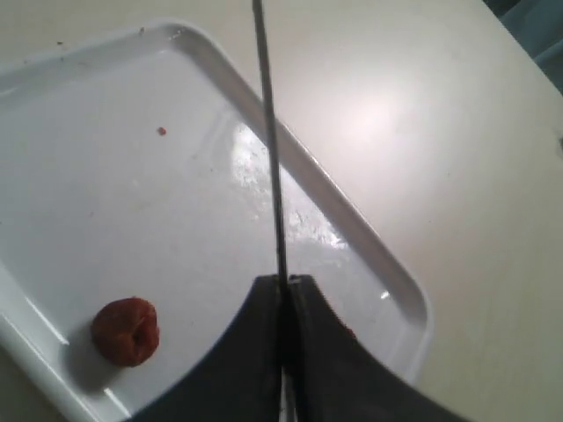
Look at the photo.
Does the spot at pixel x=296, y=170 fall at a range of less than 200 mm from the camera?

no

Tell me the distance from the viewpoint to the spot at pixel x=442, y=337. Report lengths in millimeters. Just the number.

289

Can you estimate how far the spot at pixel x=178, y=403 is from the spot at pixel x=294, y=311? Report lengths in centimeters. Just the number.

3.7

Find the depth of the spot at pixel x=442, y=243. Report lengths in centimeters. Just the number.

33.7

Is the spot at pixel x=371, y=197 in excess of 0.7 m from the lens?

no

